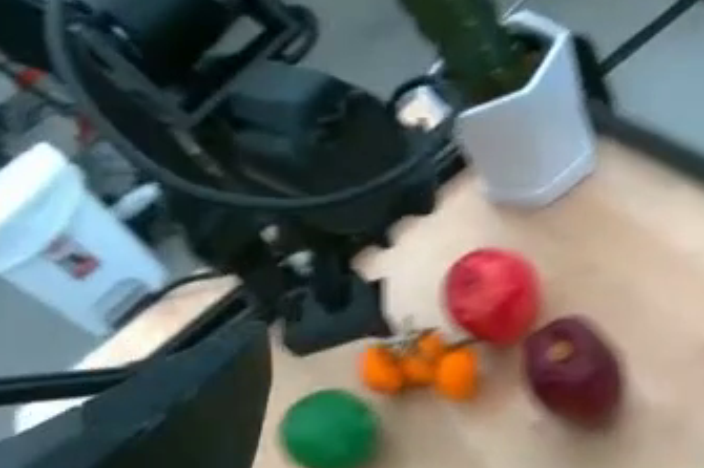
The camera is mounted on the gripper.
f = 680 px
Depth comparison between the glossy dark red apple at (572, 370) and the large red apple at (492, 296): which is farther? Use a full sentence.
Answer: Out of the glossy dark red apple at (572, 370) and the large red apple at (492, 296), the one further from the camera is the large red apple.
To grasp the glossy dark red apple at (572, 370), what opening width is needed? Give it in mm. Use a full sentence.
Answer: The glossy dark red apple at (572, 370) is roughly 59 mm across.
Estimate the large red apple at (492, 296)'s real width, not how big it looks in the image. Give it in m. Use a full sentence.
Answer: The physical width of the large red apple at (492, 296) comes out to 0.08 m.
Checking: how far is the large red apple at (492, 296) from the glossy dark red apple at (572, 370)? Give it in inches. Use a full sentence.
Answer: The direct distance between the large red apple at (492, 296) and the glossy dark red apple at (572, 370) works out to 4 in.
